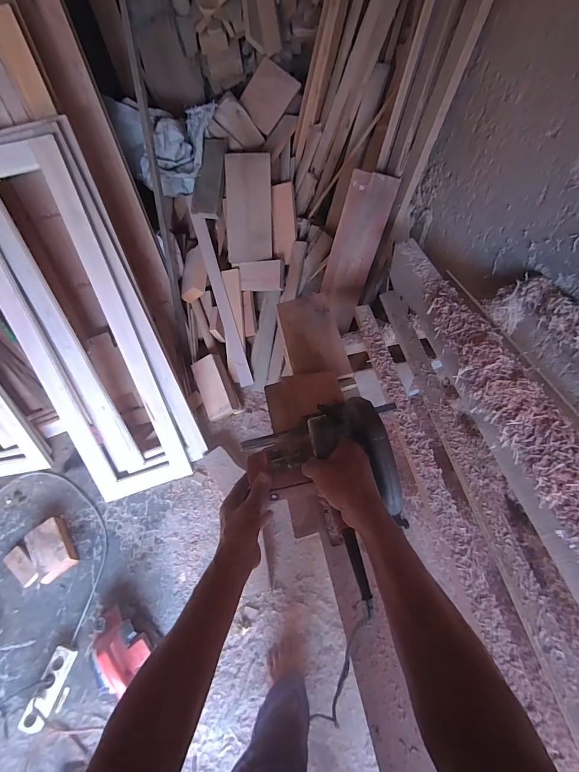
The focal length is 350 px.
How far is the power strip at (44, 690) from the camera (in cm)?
107.3
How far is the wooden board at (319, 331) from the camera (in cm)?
90.4
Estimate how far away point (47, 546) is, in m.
1.250
